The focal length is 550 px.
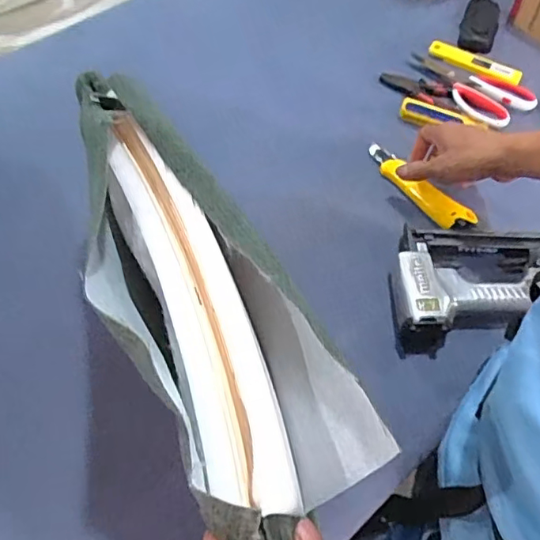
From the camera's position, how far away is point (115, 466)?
1.631 feet

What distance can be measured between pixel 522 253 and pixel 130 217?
0.44 m

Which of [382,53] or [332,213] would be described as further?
[382,53]

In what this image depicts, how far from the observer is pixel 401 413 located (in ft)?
1.76

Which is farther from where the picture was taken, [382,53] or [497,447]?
[382,53]

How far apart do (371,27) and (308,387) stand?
2.108 feet

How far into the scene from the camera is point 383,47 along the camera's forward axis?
78.7cm

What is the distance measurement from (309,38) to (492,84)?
0.885 ft

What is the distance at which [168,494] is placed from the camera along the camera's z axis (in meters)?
0.48

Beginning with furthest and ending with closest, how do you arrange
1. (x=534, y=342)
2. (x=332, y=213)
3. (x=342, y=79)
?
(x=342, y=79)
(x=332, y=213)
(x=534, y=342)

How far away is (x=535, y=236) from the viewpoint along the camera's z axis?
23.98 inches

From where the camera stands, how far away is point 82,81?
0.48m

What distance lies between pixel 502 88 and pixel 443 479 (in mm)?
539

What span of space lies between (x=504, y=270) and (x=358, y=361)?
0.661 feet

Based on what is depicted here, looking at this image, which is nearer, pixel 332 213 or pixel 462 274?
pixel 462 274

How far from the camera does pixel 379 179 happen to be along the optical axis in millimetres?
681

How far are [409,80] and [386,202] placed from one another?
0.21 metres

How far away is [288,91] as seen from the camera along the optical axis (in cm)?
74.5

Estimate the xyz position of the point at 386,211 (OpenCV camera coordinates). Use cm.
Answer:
(14.0, -7.1, 65.6)

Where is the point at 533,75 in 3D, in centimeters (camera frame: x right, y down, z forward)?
(37.3, -27.6, 76.3)

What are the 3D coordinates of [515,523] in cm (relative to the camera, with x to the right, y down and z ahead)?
(16.1, 16.6, 35.8)

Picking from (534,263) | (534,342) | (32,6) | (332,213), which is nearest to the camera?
(534,342)

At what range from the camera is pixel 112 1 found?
56.48 inches
